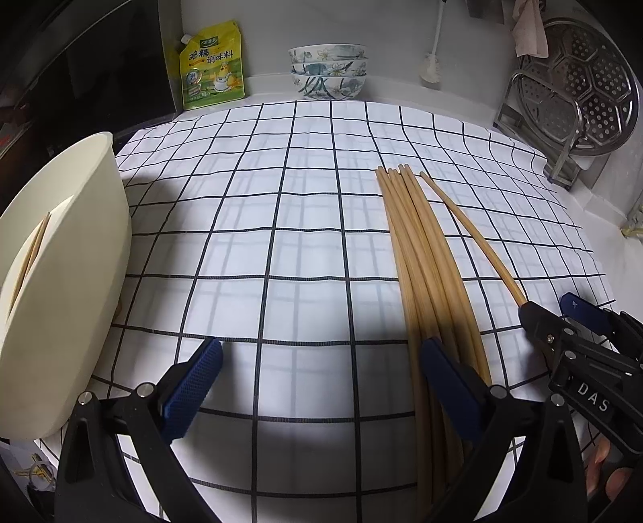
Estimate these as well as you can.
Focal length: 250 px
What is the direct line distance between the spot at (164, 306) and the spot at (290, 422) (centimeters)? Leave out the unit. 9.9
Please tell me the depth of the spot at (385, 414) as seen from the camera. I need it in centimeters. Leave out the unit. 9.9
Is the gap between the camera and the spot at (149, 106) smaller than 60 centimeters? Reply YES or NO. YES
